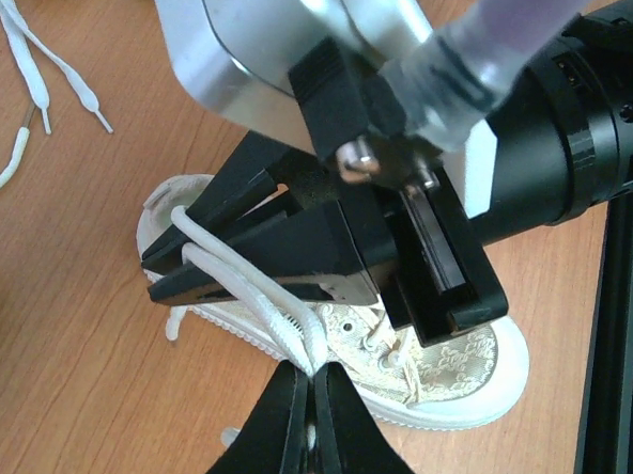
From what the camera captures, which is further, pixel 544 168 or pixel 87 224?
pixel 87 224

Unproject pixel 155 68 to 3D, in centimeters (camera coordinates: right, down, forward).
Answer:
(-11.9, -12.5, 30.5)

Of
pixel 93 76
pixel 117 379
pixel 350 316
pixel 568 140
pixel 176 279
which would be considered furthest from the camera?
pixel 93 76

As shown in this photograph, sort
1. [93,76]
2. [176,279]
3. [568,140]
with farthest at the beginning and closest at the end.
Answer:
1. [93,76]
2. [176,279]
3. [568,140]

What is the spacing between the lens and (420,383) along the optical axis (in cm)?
24.0

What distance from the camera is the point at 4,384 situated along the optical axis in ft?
0.772

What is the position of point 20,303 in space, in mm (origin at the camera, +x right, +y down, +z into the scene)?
(-180, 41, 248)

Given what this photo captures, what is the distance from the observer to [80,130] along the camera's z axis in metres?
0.283

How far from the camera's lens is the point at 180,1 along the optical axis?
60 millimetres

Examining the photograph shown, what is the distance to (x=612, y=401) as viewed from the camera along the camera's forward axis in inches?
12.17

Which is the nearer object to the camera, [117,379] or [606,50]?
[606,50]

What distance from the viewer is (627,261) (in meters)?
0.343

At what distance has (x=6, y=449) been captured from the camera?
227mm

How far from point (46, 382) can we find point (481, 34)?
283 millimetres

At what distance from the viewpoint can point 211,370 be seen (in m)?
0.258

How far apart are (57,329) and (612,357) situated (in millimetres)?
391

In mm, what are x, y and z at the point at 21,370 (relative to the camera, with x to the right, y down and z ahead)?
(-172, 79, 239)

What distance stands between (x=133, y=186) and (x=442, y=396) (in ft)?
0.769

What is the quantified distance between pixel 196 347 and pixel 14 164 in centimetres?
16.7

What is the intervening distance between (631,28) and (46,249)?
301 mm

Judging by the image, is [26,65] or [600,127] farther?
[26,65]

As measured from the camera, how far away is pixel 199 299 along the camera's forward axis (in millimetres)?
145
